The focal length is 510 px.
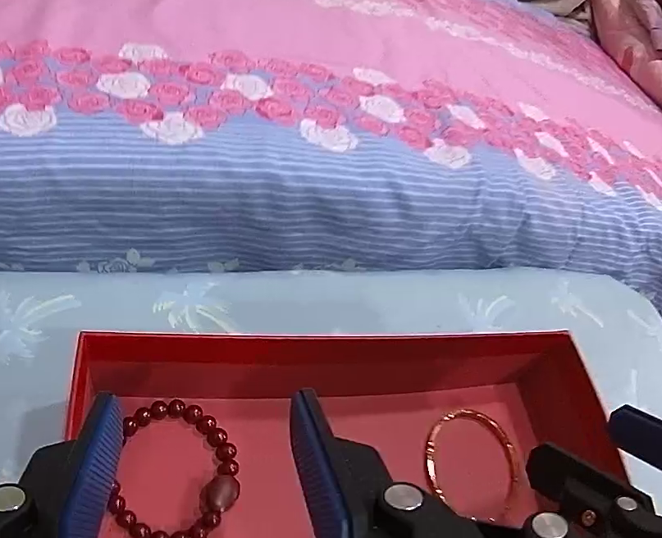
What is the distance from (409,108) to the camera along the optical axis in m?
0.402

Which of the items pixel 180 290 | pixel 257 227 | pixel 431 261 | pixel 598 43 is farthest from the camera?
pixel 598 43

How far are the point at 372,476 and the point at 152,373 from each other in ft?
0.435

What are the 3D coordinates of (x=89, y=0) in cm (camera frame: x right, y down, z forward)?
(-22.2, -26.9, 40.3)

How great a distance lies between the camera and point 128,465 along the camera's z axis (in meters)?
0.186

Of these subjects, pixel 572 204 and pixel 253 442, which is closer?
pixel 253 442

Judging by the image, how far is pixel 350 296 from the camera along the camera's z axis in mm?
290

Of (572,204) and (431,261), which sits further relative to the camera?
(572,204)

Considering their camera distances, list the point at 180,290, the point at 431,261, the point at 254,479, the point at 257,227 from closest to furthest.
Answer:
the point at 254,479, the point at 180,290, the point at 257,227, the point at 431,261

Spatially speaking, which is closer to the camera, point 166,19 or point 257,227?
point 257,227

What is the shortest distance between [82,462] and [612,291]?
41.4 centimetres

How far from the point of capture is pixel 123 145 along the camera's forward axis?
0.881 ft

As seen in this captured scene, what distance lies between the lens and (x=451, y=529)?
0.074m

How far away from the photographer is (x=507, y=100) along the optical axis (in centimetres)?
49.4

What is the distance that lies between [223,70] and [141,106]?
0.286 ft

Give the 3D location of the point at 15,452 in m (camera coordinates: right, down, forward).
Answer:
(-0.129, 0.080, 0.173)

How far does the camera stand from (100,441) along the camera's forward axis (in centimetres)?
9.2

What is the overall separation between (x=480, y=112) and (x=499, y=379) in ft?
0.892

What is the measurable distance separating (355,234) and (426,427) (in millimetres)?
136

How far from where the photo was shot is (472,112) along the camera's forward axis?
435mm

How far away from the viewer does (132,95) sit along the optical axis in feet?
1.006

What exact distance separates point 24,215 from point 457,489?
279mm

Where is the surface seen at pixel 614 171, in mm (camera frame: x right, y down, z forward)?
(308, -98, 468)
